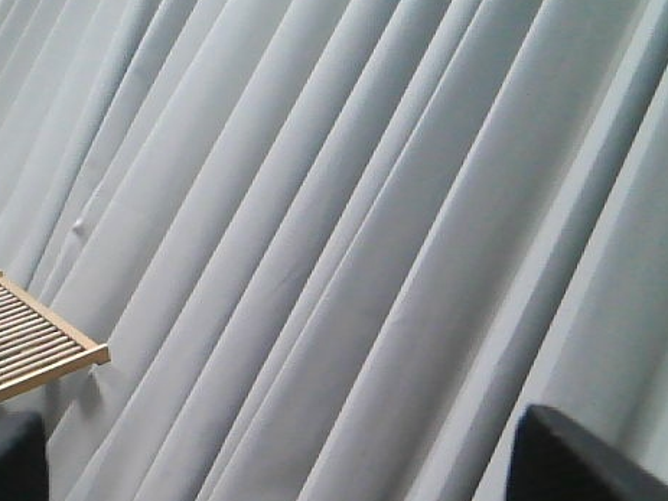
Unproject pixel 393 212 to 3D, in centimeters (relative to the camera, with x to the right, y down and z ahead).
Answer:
(6.7, -4.3, 80.9)

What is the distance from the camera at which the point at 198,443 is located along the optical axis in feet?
2.799

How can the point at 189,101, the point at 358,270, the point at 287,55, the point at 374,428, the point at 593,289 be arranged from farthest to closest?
the point at 189,101, the point at 287,55, the point at 358,270, the point at 374,428, the point at 593,289

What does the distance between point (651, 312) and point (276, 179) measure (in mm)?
487

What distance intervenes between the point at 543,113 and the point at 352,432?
1.250 feet

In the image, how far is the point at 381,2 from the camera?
93.3cm

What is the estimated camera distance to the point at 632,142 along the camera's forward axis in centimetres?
69.0

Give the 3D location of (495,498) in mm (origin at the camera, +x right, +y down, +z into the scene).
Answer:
(137, 212, 611)

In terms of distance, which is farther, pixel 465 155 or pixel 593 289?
pixel 465 155

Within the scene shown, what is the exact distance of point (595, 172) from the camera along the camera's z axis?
68.3 cm

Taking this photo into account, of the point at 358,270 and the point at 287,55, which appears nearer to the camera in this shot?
the point at 358,270

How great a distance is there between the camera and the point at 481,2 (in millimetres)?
811

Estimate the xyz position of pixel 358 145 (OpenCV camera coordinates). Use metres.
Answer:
(0.030, -0.131, 0.884)

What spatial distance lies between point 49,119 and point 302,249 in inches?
31.90

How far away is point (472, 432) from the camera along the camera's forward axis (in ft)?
2.150

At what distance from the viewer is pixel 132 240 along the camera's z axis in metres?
1.113

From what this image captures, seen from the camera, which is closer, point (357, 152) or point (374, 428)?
point (374, 428)

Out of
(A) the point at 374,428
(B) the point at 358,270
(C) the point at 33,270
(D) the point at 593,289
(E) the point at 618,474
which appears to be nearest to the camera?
(E) the point at 618,474

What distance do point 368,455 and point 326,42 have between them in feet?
1.921

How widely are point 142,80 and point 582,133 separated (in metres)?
0.854

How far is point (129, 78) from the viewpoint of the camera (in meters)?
1.299

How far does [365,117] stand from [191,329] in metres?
0.355

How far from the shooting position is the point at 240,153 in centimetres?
101.1
